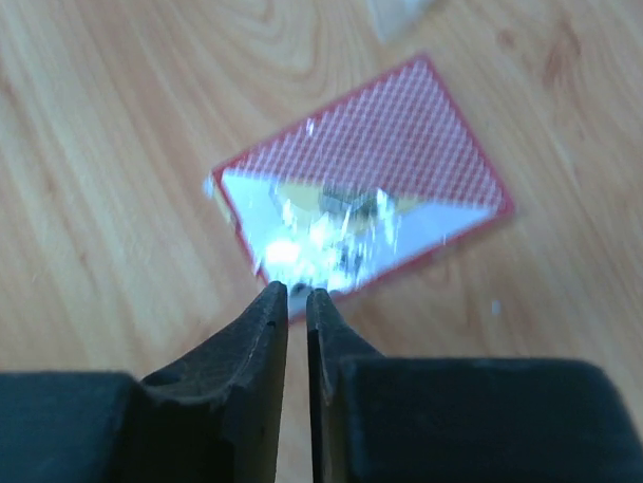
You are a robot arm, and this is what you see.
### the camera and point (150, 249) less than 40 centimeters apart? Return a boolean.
True

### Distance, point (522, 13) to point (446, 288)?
10.9 centimeters or so.

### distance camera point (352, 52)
18.4 centimeters.

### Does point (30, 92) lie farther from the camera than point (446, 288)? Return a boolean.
True

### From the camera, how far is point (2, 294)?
20.5 centimeters.

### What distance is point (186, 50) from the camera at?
Estimated at 19.7 centimeters.

